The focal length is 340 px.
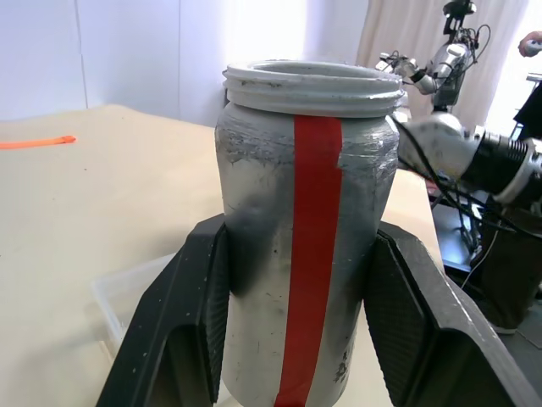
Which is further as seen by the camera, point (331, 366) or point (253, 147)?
point (331, 366)

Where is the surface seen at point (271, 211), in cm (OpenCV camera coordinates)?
(0.0, 0.1, 7.1)

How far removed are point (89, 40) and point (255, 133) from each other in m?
0.874

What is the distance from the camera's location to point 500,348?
0.197ft

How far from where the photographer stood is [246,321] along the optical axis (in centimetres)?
8.8

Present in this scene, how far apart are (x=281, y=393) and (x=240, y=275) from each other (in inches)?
1.43

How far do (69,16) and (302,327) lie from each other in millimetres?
864

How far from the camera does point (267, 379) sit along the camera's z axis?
91mm

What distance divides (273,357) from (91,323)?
0.189m

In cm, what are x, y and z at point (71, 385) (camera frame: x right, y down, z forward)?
(-11.3, 10.2, 18.6)

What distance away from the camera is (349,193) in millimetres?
69

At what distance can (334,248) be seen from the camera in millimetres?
73

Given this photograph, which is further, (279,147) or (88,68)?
(88,68)

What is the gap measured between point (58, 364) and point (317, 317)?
0.193m

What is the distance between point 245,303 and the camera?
86 mm

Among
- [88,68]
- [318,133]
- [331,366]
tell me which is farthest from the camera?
[88,68]

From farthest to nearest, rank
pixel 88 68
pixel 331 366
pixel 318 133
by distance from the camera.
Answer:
pixel 88 68, pixel 331 366, pixel 318 133

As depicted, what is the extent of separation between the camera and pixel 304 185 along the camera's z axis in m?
0.067

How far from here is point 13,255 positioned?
0.907ft

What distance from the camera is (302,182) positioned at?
6.7cm

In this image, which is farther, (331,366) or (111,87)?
(111,87)

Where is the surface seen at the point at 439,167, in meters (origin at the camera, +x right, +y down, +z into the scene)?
(0.177, -0.039, 0.352)

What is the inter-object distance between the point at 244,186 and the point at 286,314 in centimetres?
3.3
